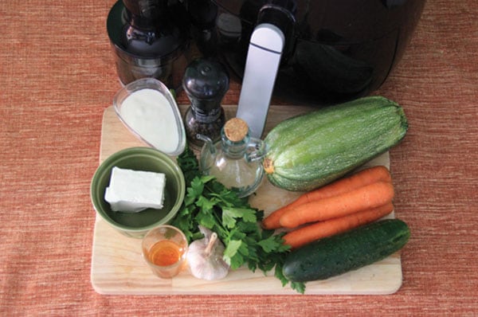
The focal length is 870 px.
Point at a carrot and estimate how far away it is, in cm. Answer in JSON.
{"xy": [331, 192], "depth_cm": 109.1}
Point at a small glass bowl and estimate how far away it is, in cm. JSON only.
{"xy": [147, 116], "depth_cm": 108.9}
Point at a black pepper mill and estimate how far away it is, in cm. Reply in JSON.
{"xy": [205, 99], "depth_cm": 102.4}
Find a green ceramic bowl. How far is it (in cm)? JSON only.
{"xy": [139, 164], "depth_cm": 106.8}
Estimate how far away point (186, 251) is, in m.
1.035
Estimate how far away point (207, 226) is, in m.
1.025
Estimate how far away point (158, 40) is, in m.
1.088
